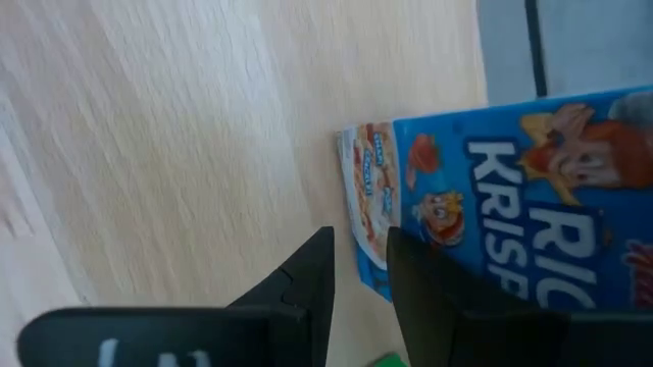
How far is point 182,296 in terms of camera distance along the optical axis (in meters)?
0.13

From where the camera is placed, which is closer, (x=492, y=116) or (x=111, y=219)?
(x=492, y=116)

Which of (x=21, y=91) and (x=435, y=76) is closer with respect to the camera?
(x=21, y=91)

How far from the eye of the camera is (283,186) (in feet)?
0.45

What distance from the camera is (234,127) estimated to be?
126 mm

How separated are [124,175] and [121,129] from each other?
1.6 centimetres

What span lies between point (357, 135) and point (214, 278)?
79 mm

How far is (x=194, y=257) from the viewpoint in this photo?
12.7 cm

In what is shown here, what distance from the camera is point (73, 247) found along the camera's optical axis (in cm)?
11.3

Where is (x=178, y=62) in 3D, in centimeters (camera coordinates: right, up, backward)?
(-5.5, 4.4, -11.7)

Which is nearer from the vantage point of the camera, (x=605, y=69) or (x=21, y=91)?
(x=21, y=91)

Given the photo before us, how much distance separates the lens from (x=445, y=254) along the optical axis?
8.5cm

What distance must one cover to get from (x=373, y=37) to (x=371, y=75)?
0.02m

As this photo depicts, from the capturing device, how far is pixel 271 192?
13.5 centimetres

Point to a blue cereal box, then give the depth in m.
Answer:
(490, 194), 0.070 m

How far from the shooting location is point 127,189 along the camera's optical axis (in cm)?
11.6

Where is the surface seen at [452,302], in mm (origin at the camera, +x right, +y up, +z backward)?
(22, -21, -60)

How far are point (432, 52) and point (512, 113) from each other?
0.335 feet
